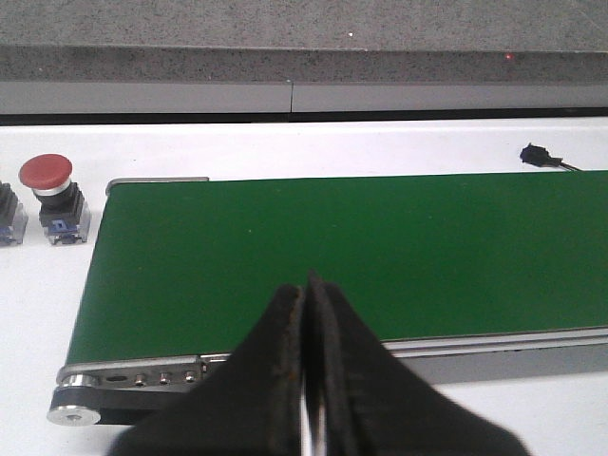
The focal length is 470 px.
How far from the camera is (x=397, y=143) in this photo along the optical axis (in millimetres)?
544

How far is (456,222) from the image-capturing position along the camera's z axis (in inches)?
14.64

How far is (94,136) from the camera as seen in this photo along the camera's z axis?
1.688 ft

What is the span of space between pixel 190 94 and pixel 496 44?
342mm

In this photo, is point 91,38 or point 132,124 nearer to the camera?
point 91,38

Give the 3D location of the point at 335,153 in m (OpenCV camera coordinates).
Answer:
(0.035, -0.062, 0.526)

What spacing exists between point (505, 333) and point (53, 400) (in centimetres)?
27.4

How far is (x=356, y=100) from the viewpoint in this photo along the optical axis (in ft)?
1.809

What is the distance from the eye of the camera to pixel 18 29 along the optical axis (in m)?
0.471

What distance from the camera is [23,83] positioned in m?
0.487

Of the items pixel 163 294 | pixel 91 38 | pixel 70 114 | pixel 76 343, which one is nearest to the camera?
pixel 76 343

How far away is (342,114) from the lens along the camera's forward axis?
1.859 feet

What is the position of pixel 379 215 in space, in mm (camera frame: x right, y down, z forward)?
(60, 5, 372)

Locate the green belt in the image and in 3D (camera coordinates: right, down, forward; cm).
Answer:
(332, 256), at (2.0, 3.5, 34.0)

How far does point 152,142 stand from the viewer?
515 mm

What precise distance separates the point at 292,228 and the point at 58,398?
0.182 metres

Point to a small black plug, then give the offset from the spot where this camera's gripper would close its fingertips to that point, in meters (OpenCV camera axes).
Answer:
(540, 154), offset (0.266, -0.094, 0.417)

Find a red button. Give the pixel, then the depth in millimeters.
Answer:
(53,190), 367 millimeters

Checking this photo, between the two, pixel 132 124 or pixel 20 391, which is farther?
pixel 132 124

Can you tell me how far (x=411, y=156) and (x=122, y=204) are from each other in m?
0.317
